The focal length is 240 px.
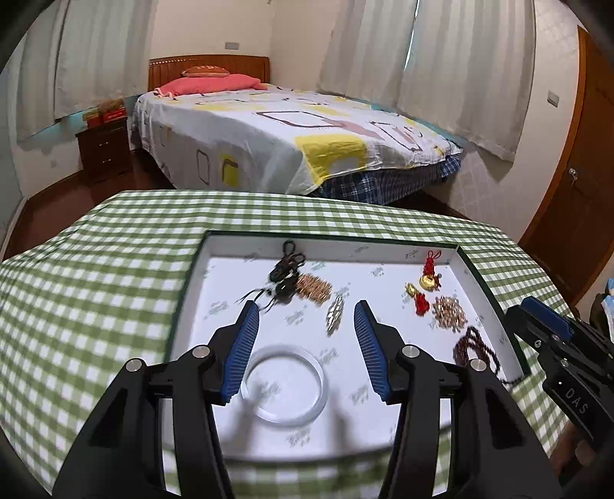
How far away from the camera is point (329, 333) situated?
0.669ft

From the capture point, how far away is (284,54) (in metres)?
1.93

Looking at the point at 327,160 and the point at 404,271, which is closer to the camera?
the point at 404,271

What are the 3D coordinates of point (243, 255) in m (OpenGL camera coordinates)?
(-0.072, -0.009, -0.260)

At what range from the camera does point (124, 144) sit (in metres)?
1.32

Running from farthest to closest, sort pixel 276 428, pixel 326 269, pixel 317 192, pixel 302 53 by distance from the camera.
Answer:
pixel 302 53, pixel 317 192, pixel 326 269, pixel 276 428

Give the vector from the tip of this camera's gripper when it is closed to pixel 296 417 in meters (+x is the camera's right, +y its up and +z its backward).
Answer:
(-0.007, -0.088, -0.009)

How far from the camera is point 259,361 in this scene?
0.17 m

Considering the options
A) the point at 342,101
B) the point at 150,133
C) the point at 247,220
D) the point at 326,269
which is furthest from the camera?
the point at 342,101

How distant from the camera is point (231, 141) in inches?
20.89

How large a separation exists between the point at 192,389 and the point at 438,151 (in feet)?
4.41

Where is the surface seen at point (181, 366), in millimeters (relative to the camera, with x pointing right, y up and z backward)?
(-43, -40, -65)

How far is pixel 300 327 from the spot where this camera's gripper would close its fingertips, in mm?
84

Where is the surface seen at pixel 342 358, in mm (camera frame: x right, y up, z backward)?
(31, -95, -186)

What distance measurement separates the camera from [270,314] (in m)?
0.21

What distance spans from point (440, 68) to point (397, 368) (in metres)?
1.78

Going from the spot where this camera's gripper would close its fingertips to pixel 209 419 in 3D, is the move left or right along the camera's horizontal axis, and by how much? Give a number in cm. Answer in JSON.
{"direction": "left", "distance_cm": 2.7}

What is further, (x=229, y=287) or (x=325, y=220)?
(x=325, y=220)

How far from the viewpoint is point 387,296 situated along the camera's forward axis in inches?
9.69

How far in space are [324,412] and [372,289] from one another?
143 millimetres

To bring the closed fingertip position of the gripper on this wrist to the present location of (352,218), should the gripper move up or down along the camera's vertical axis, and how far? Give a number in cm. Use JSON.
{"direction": "up", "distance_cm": 8.3}

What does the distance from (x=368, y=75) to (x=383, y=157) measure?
4.422 feet

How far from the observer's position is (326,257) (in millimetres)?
273

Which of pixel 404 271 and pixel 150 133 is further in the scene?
pixel 150 133

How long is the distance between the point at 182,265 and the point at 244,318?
0.596ft

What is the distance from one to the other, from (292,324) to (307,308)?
23 millimetres

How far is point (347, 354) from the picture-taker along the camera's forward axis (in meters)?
0.19
